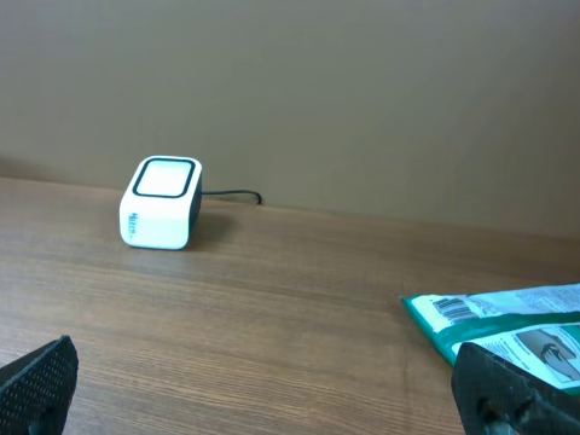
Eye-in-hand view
the large green packet seen at <570, 331> distance from lens (cm):
36.3
lateral correction for the large green packet seen at <570, 331>:
right
